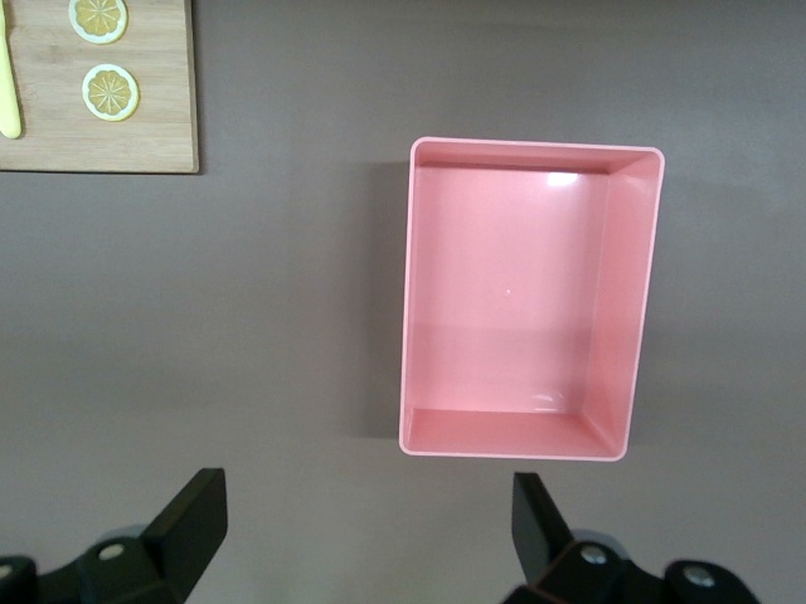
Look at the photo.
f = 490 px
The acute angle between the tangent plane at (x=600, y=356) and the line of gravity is 3°.
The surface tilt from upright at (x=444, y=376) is 89°.
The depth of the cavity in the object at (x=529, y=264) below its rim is 0.097 m.
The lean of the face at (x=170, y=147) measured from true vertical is 86°.
